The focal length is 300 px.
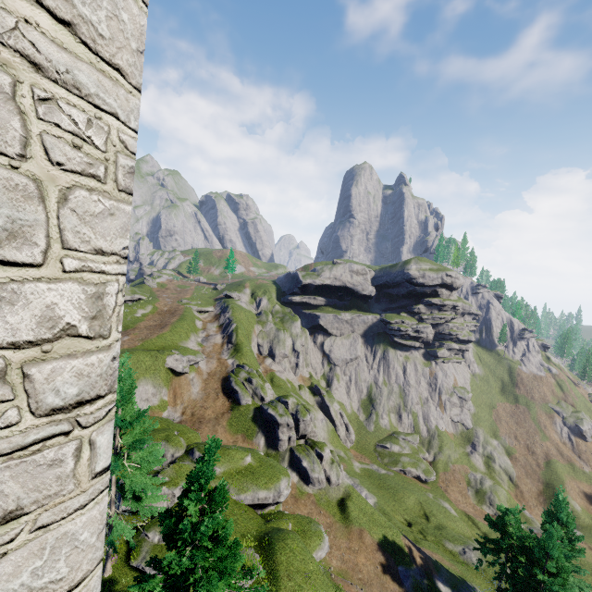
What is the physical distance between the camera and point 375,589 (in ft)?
90.7

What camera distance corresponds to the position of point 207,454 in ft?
37.0

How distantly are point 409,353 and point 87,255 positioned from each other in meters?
81.0

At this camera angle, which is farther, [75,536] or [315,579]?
[315,579]

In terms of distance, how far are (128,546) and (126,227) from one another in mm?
25446

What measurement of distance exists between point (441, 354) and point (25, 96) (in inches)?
3327

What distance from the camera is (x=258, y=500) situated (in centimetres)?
2505

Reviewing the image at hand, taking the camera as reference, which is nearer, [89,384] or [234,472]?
[89,384]

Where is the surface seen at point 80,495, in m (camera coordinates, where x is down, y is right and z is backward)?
(1.92, -2.08, -2.86)

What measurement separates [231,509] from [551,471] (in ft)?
241

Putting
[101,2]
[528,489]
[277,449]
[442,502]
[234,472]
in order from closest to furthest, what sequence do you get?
[101,2] < [234,472] < [277,449] < [442,502] < [528,489]

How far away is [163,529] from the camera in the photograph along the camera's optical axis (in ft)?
37.3

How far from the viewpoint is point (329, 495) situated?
3528 centimetres

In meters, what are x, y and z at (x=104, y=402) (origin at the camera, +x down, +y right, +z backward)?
(1.08, -1.94, -3.00)

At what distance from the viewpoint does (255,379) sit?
45.4 meters

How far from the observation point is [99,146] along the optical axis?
264 cm

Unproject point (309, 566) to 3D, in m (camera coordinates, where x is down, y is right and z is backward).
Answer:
(17.74, 0.88, -19.41)

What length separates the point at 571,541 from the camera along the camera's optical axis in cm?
2742

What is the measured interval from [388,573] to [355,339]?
4882cm

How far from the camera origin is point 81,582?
2.98 m

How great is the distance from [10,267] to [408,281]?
78.3 metres

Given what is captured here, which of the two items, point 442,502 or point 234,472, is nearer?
point 234,472

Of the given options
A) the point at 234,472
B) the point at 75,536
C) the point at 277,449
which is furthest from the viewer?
the point at 277,449
